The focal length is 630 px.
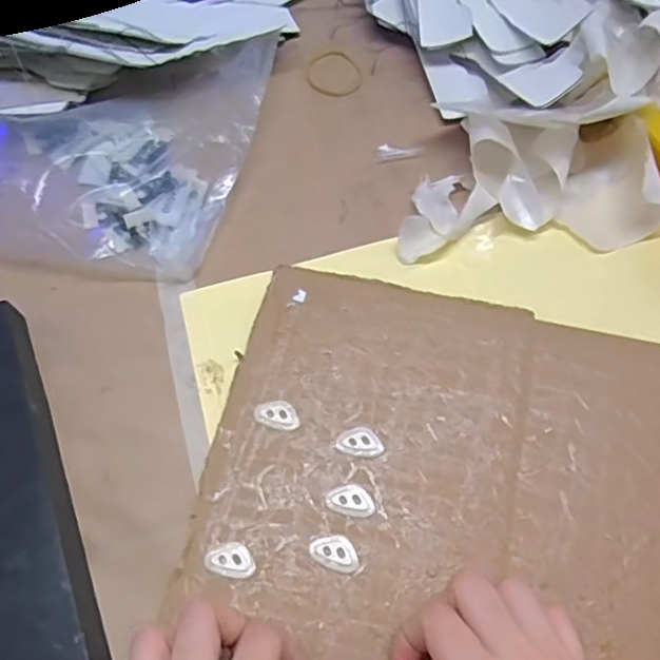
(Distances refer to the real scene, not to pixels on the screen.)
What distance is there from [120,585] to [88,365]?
0.129 meters

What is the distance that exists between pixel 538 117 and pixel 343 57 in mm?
173

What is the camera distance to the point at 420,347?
0.372m

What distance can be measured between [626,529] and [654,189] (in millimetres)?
205

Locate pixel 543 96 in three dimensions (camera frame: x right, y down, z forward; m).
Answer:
(0.139, -0.152, 0.412)

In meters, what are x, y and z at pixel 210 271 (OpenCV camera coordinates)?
(-0.076, -0.037, 0.402)

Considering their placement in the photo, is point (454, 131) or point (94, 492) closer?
point (94, 492)

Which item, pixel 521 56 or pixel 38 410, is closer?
pixel 38 410

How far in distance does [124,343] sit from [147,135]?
15.7 centimetres

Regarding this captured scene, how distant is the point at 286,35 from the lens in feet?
1.628

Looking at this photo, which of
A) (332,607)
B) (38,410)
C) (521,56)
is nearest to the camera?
(332,607)

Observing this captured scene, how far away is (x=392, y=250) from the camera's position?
15.86 inches

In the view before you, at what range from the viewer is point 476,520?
32.9cm

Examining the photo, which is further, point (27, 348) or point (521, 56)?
point (521, 56)

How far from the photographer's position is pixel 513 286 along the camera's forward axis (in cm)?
39.4

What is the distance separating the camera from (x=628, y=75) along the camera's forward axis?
38.9 centimetres

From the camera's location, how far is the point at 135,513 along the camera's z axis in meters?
0.336

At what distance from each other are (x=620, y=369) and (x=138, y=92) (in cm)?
37.3

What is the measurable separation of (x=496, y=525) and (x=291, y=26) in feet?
1.295

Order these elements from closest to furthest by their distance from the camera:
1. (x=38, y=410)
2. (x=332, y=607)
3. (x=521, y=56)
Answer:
1. (x=332, y=607)
2. (x=38, y=410)
3. (x=521, y=56)

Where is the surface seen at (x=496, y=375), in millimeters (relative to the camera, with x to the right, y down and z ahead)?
(96, 26, 364)

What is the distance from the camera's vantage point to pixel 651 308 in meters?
0.385

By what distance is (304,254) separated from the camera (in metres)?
0.407
